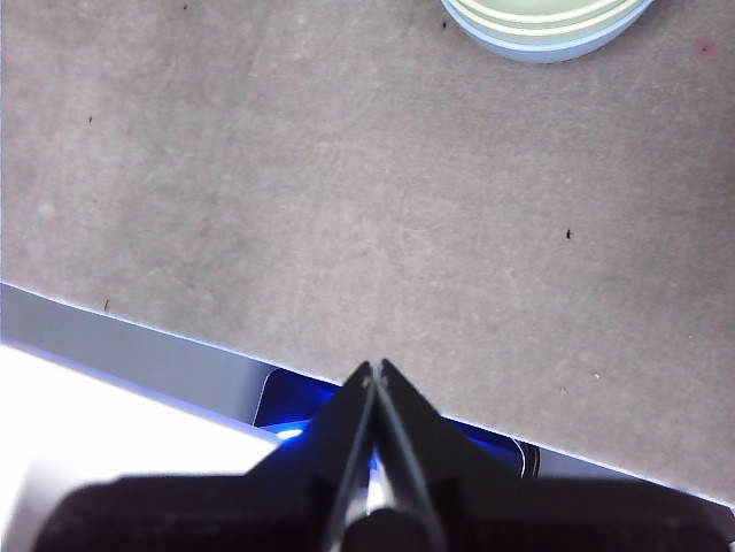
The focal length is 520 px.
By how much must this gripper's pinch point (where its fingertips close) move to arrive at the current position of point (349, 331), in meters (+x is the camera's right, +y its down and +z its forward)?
(-0.018, 0.014, 0.222)

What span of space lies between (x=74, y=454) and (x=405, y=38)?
404 mm

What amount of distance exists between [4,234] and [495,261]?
42.0 cm

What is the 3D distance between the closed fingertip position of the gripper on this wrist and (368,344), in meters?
0.219

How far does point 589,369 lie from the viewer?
0.310 meters

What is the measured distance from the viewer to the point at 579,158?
32.3 centimetres

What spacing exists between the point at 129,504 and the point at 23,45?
0.559 meters

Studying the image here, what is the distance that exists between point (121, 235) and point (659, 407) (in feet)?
1.313

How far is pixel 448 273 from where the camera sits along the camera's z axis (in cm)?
34.0

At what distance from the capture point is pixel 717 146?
0.301 meters

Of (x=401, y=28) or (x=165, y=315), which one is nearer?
(x=401, y=28)

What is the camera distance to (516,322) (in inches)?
12.78

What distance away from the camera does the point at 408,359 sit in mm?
342

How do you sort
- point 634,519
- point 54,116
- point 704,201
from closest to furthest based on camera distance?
point 634,519, point 704,201, point 54,116

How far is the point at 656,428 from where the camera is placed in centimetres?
29.8

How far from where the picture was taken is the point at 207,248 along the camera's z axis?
39.3 cm

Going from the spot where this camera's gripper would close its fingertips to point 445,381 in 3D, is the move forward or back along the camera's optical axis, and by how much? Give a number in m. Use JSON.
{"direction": "forward", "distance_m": 0.200}

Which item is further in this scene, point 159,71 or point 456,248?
point 159,71

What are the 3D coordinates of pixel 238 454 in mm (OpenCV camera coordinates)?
(-98, 128, 369)

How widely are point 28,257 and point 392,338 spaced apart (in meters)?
0.327

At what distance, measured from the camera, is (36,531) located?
1.364 feet

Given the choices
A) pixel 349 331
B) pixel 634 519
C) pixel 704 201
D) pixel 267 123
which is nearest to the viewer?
pixel 634 519

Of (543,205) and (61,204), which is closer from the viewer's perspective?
(543,205)

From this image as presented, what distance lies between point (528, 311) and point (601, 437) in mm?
83

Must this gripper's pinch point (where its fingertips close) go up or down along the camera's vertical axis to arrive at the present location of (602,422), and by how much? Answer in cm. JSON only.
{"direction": "down", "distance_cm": 6.1}

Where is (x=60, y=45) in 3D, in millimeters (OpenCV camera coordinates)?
(-277, -201, 454)

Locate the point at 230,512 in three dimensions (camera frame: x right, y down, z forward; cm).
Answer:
(-1.5, 2.4, 5.3)
